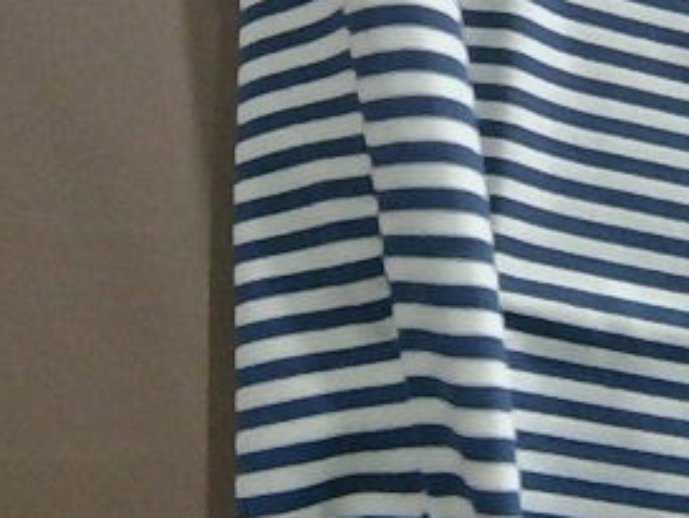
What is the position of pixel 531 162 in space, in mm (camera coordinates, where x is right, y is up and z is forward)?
(32, 16, 198)

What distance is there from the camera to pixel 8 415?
0.182 metres

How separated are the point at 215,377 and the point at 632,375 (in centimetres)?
7.0

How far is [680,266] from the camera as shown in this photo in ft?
0.668

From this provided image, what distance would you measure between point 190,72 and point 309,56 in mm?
19

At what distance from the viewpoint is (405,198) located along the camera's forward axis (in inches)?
6.73

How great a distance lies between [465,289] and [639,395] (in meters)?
0.049

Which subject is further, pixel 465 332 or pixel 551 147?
pixel 551 147

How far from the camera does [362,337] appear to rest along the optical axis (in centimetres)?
18.5

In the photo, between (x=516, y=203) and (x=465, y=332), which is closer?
(x=465, y=332)

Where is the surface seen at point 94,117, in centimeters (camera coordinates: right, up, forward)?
(-3.9, 2.2, 18.6)

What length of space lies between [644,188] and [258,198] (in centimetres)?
6.8

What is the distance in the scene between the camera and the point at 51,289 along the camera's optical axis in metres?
0.184

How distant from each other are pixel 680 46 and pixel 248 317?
91 millimetres

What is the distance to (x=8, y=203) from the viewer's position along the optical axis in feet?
0.600

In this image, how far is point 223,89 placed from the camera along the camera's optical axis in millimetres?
190

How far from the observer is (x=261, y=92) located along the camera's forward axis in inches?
7.43

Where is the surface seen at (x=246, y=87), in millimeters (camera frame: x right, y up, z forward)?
(-16, 28, 189)

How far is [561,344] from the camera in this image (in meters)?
0.197
